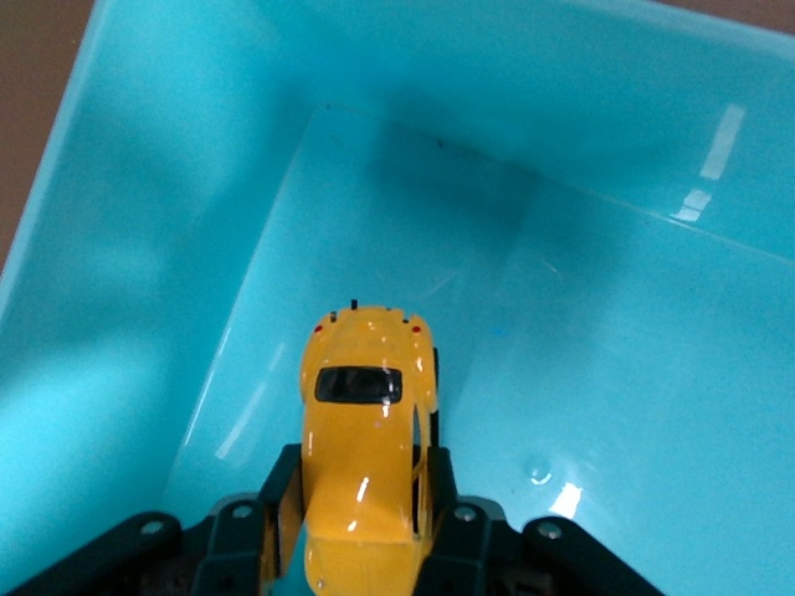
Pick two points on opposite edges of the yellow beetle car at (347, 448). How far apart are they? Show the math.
True size ≈ 3.7 cm
Opposite edges: (302, 448), (426, 448)
Apparent size = 426 - 302 = 124 px
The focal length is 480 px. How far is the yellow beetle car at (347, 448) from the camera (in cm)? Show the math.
Depth = focal length × true size / apparent size = 480 × 3.7 / 124 = 14.3 cm
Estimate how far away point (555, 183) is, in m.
0.190
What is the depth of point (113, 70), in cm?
12.7
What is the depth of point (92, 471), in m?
0.185
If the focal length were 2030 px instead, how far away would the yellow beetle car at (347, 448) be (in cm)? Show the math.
Depth = focal length × true size / apparent size = 2030 × 3.7 / 124 = 60.6 cm
